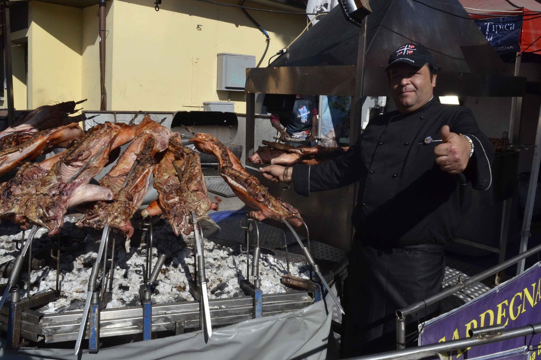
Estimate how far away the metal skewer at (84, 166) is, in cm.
296.9
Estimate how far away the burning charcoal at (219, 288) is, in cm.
320.1
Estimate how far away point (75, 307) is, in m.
2.818
